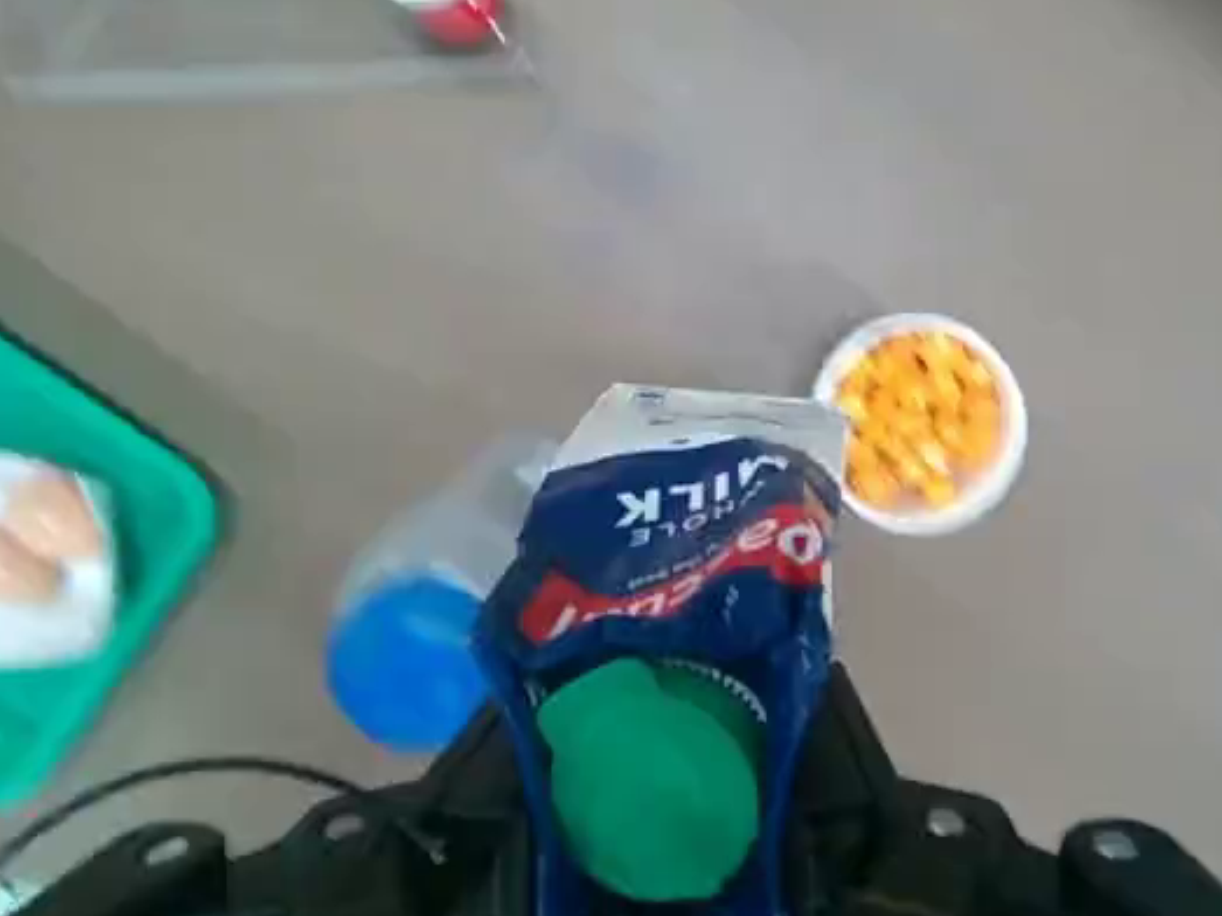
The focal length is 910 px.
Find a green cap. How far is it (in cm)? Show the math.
Pixel: (653, 783)
Opposite edges: (552, 780), (758, 780)
Size in the image = 758 − 552 = 206 px
Real size ≈ 2.5 cm
Depth = focal length × real size ÷ size in the image = 910 × 2.5 ÷ 206 = 11.0 cm
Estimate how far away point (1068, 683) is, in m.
0.59
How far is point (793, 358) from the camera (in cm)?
55.6
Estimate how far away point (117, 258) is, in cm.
53.7
